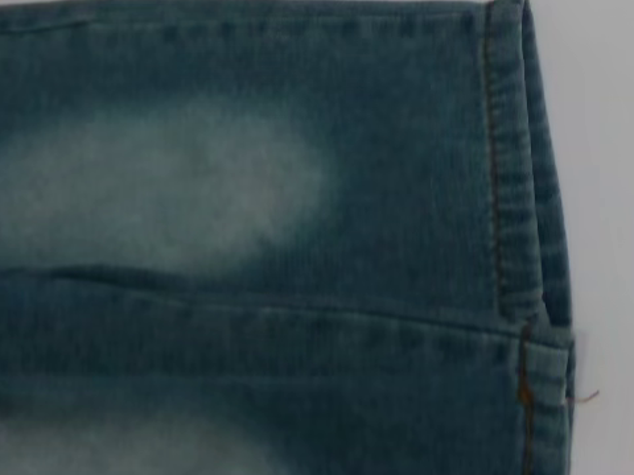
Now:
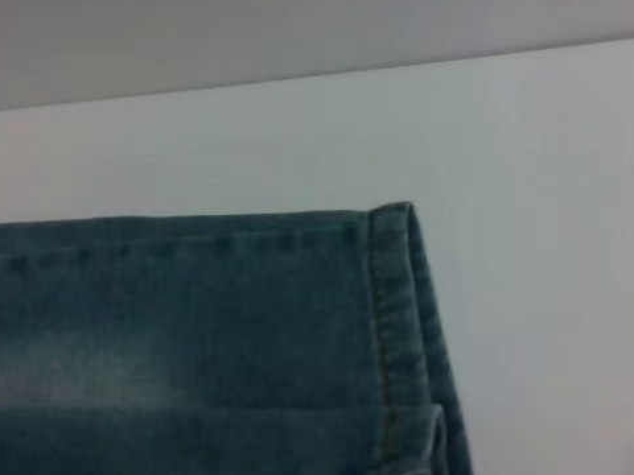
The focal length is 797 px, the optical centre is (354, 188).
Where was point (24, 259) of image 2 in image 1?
[174, 29]
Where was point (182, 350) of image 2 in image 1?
[316, 116]
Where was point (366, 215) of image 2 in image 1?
[483, 6]
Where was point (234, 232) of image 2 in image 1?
[360, 16]
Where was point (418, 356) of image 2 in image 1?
[523, 133]
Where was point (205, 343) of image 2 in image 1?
[335, 111]
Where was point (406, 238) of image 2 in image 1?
[520, 28]
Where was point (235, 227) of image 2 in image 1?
[361, 11]
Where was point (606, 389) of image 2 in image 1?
out of view
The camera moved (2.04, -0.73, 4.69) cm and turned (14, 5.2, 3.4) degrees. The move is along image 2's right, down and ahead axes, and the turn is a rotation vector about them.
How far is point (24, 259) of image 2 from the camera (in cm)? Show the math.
Same point in image 1: (174, 29)
Lens distortion: small
With the camera's turn undone = (174, 29) rotated by (-14, -5.2, -3.4) degrees = (96, 238)
Disparity in x = 96 - 24 = 72 px
Pixels from centre = 96 - 354 = -258 px
Depth = (focal length * move right - pixels from centre * move ahead) / disparity = (797 * 2.04 - (-258) * 4.69) / 72 = (1625.88 - (-1210.02)) / 72 = 2835.9 / 72 = 39.4 cm
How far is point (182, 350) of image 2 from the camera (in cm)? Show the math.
Same point in image 1: (316, 116)
Lens distortion: small
With the camera's turn undone = (316, 116) rotated by (-14, -5.2, -3.4) degrees = (244, 317)
Disparity in x = 244 - 182 = 62 px
Pixels from centre = 244 - 354 = -110 px
Depth = (focal length * move right - pixels from centre * move ahead) / disparity = (797 * 2.04 - (-110) * 4.69) / 62 = (1625.88 - (-515.9)) / 62 = 2141.78 / 62 = 34.5 cm
